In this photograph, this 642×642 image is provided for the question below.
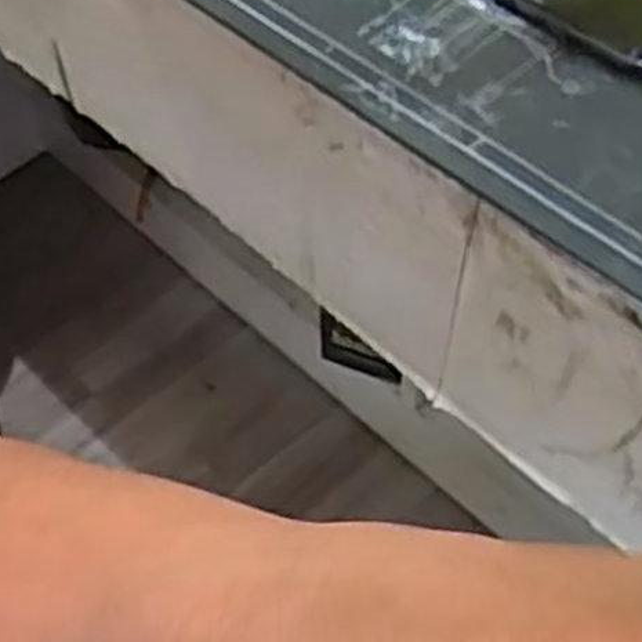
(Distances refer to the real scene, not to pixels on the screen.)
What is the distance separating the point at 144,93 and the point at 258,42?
10.2 cm

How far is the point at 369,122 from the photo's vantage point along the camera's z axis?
0.361 meters

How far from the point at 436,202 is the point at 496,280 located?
0.032m

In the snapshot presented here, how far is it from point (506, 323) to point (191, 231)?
2.969ft

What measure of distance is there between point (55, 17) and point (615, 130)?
0.261m

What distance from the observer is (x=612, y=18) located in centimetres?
41.3

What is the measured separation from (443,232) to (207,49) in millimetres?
117

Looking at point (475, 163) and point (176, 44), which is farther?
point (176, 44)

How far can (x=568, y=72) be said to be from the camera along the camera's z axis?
1.207 ft

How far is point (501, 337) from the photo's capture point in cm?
37.1

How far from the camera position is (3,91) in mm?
1239

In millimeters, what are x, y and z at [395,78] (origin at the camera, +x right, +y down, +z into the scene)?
(24, -79, 368)

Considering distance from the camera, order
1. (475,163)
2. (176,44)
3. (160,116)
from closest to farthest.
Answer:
(475,163)
(176,44)
(160,116)

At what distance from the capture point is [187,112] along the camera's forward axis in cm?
45.0

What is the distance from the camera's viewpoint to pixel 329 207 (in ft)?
1.346

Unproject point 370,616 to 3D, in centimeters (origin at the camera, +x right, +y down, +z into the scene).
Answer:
(0.7, 3.9, 14.3)

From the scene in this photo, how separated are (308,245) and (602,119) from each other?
0.130 meters

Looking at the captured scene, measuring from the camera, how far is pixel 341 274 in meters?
0.431

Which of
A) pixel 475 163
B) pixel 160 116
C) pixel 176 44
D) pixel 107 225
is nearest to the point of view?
pixel 475 163

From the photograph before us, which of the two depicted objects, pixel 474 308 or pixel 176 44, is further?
pixel 176 44

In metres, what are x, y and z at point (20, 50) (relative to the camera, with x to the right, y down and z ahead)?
(-0.147, -0.131, 0.538)

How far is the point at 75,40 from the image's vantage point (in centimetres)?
49.0
